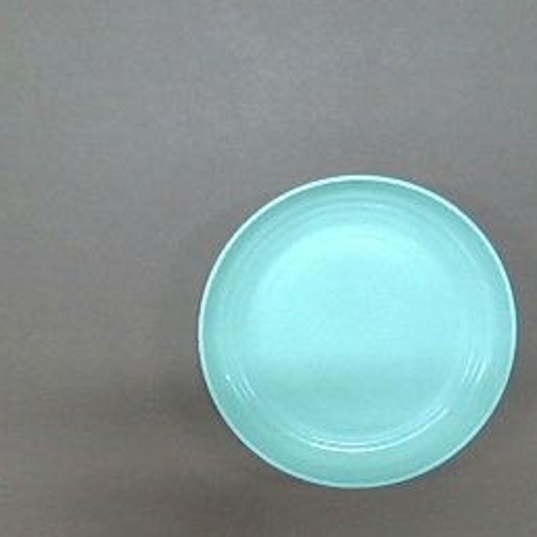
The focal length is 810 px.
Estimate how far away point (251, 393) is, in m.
0.523
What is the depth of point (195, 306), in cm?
52.7
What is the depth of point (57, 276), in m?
0.525
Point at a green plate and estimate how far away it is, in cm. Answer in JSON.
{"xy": [358, 329], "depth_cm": 52.1}
